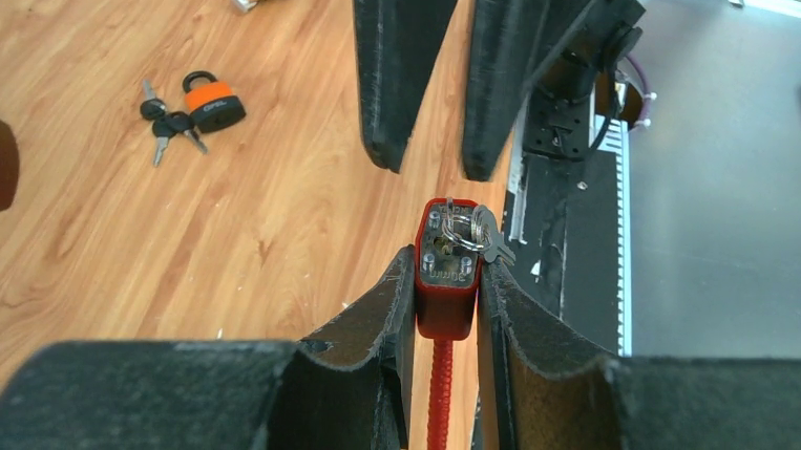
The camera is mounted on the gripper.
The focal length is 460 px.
Input: The lock at [214, 106] — how wide is it in reality? Answer in a sentence.
Output: The width of the lock at [214, 106] is 4.3 centimetres.
Input: Next: the lock at [214, 106] or the small silver key at [486, 234], which is closer to the camera? Answer in a sentence.
Output: In the depth comparison of the lock at [214, 106] and the small silver key at [486, 234], the closer one is the small silver key.
